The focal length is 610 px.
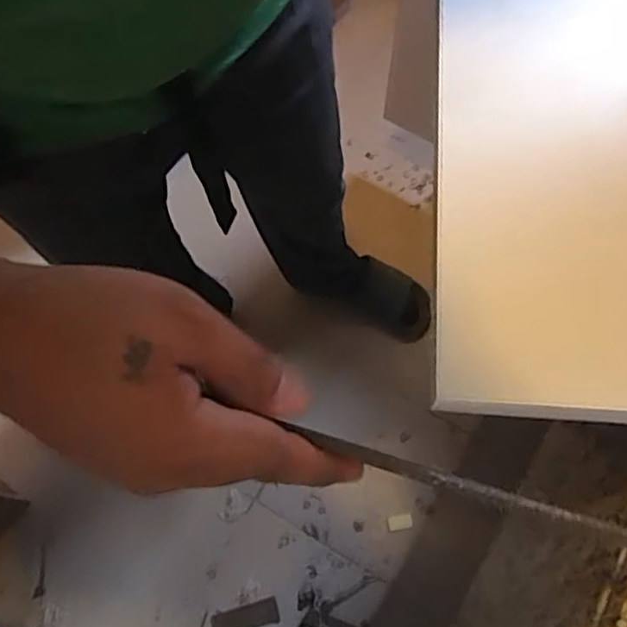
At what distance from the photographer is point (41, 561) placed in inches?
42.32

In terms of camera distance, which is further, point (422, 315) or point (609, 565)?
point (422, 315)

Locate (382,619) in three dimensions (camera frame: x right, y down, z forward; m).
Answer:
(0.114, 0.514, 1.017)

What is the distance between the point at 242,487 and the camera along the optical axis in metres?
1.11

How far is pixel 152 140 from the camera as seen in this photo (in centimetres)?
54.4

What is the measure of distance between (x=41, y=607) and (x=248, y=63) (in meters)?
0.98

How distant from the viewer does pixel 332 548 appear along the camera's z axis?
1080 mm

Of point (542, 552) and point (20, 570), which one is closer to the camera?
point (542, 552)

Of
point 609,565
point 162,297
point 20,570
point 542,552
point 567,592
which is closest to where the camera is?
point 162,297

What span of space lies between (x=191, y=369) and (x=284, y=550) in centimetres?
95.3

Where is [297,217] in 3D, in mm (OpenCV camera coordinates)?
(-22, -123, 799)

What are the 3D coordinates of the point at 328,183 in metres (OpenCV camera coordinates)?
(0.017, -0.163, 0.781)

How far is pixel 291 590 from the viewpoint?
1.05 m

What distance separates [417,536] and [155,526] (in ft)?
1.55

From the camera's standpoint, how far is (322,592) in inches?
41.35

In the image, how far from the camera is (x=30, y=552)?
1.09 m

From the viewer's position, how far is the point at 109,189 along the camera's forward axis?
0.62 metres

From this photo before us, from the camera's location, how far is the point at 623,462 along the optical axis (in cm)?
31.8

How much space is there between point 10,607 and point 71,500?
199 mm

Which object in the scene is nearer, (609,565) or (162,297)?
(162,297)

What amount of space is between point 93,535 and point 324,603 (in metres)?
0.44

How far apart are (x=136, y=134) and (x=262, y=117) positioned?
0.14m

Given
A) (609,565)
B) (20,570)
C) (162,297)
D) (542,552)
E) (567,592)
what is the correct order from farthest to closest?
(20,570)
(542,552)
(567,592)
(609,565)
(162,297)
